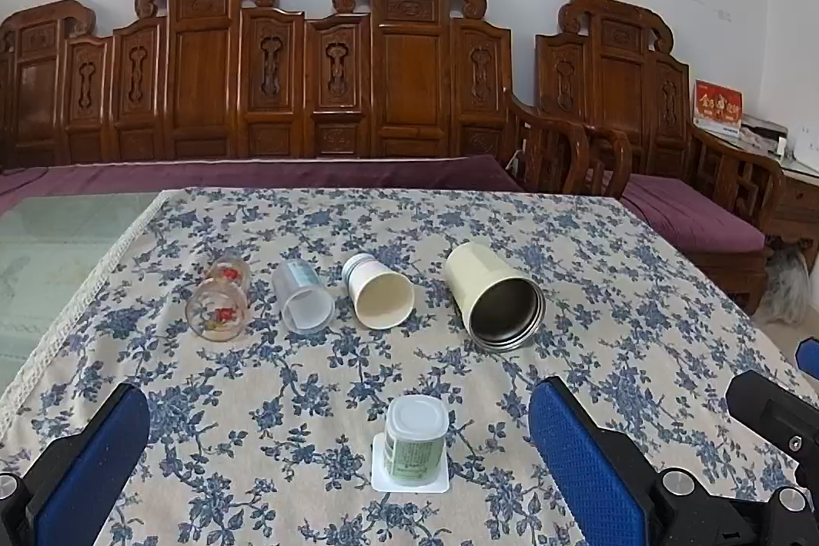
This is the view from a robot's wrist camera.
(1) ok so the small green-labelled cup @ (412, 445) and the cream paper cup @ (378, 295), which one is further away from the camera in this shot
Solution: The cream paper cup is more distant.
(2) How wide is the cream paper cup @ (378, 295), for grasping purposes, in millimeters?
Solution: Around 92 millimeters across.
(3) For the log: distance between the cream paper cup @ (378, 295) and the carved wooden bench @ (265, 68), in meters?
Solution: Roughly 1.213 meters in a straight line.
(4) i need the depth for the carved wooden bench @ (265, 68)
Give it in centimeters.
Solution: Estimated at 149.5 centimeters.
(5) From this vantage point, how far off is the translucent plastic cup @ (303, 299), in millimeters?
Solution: I'd estimate 524 millimeters.
